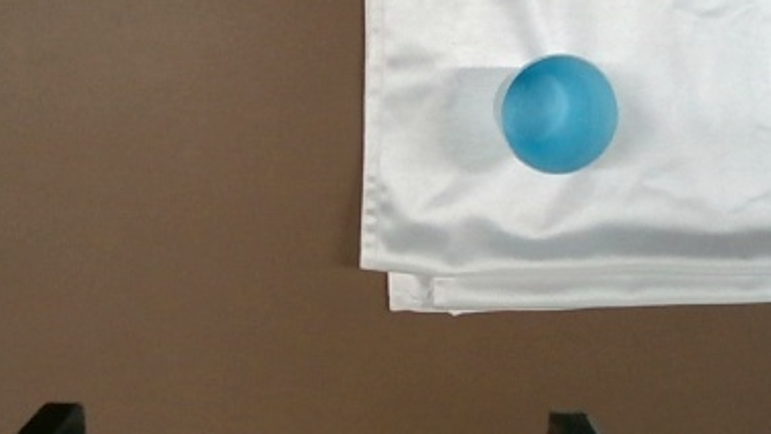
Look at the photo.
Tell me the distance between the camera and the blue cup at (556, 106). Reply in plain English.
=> In this image, the depth of the blue cup at (556, 106) is roughly 486 millimeters.
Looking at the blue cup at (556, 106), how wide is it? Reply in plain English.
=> The true width of the blue cup at (556, 106) is 72 millimeters.
